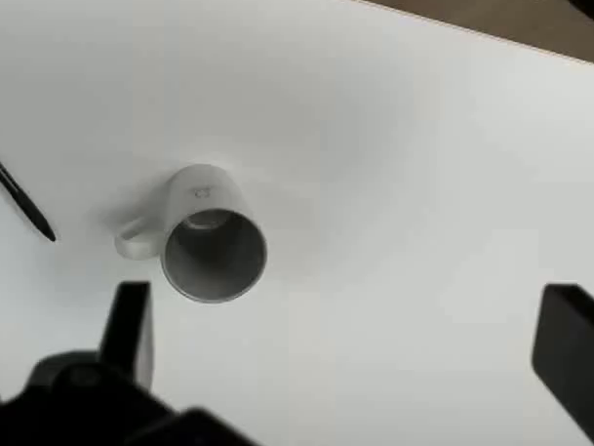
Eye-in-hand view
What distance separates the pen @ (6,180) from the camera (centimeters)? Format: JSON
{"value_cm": 62.3}

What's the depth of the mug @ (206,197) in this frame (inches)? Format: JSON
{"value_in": 22.2}

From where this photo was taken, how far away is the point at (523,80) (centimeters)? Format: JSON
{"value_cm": 69.3}

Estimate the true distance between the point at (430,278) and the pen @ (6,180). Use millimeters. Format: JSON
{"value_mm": 432}

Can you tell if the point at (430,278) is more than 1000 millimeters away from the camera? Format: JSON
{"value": false}

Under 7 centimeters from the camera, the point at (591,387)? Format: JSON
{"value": false}

